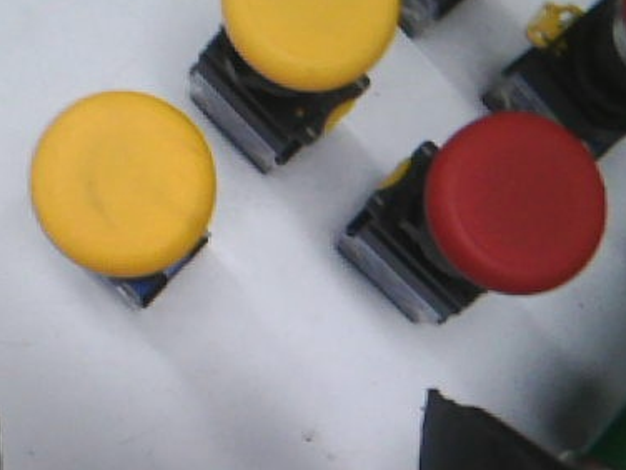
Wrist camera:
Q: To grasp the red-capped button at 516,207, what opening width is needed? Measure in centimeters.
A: 3.8 cm.
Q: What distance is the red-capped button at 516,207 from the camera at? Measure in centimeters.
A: 16.9 cm.
